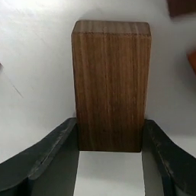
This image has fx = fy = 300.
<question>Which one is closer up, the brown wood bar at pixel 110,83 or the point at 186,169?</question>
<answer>the point at 186,169</answer>
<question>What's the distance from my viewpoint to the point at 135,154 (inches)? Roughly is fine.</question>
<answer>6 in</answer>
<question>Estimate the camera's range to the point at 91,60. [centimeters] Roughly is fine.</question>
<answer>12 cm</answer>
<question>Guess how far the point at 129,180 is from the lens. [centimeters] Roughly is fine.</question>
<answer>17 cm</answer>
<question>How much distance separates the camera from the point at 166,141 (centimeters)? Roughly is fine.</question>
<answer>11 cm</answer>
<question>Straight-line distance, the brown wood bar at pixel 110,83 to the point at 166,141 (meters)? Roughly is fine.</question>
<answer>0.03 m</answer>
